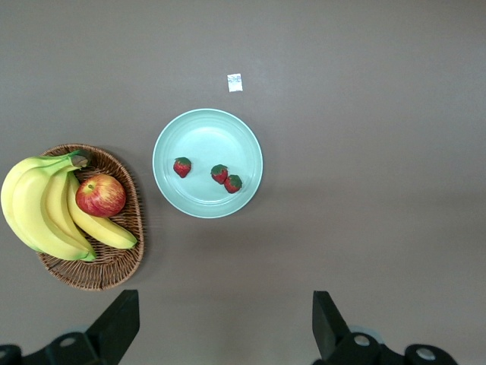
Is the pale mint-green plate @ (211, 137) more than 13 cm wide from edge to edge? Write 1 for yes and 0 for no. 1
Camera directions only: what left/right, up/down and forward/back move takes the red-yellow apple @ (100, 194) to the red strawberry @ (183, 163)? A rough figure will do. 13 cm right, 5 cm up and 3 cm forward
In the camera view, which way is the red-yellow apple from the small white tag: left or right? left
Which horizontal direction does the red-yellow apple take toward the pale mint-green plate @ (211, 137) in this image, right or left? right
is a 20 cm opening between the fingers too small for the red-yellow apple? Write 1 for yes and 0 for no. 0
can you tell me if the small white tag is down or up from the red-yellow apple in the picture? up
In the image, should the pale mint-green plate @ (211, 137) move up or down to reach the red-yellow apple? down
